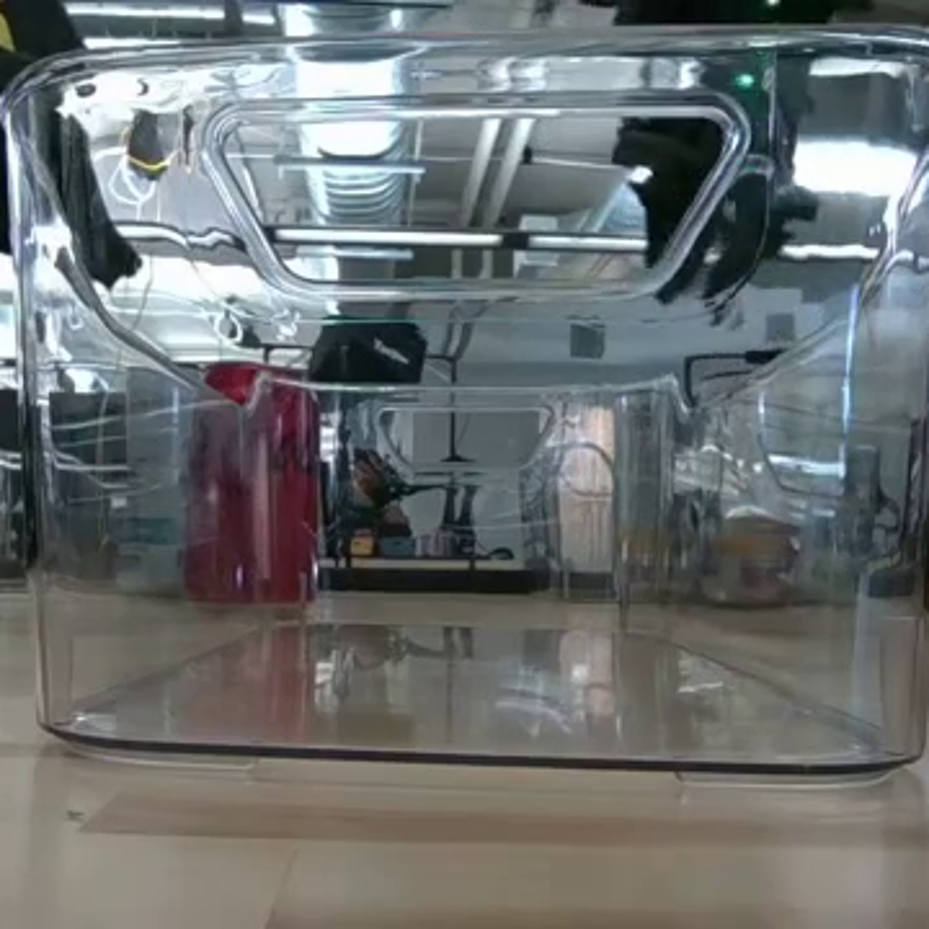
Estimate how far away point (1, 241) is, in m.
0.45
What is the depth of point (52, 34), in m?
0.41
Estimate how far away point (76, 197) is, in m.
0.40
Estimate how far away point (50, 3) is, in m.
0.40
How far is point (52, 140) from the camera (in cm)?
38.7
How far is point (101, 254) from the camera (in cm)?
41.6
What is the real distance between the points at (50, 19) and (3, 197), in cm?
9.7
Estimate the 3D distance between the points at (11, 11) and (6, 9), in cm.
0.2
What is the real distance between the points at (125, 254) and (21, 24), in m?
0.11
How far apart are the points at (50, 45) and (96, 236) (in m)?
0.09
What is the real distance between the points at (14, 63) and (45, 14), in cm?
8.7
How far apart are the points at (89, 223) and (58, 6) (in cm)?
10.5
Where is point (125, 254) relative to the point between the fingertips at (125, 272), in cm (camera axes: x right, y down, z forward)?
0.9, -0.2, -3.0
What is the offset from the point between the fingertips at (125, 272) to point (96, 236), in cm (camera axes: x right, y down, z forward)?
-0.1, -0.8, -4.1
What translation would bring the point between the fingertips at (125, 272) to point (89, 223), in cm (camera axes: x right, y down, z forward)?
-0.4, -1.4, -4.5
